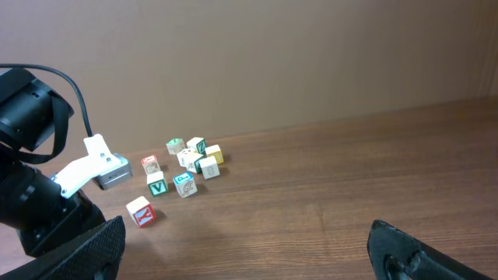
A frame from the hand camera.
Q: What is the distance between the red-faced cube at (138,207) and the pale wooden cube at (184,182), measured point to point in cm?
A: 8.0 centimeters
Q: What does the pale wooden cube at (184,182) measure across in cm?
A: 3.1 centimeters
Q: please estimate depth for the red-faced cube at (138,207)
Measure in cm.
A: 38.3 centimeters
